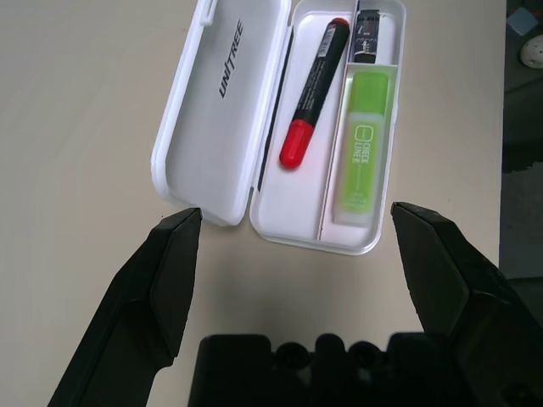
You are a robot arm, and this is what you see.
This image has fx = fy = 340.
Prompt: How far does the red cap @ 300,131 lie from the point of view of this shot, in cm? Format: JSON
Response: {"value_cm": 23.2}

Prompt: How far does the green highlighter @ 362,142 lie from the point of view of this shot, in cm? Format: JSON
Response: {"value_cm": 22.6}

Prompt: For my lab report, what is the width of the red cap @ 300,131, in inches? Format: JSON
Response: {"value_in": 0.6}

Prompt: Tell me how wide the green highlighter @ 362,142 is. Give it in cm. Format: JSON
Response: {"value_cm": 2.6}

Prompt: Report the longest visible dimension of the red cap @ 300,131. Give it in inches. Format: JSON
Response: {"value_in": 1.4}

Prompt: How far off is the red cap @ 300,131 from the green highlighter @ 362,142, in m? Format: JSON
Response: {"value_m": 0.043}

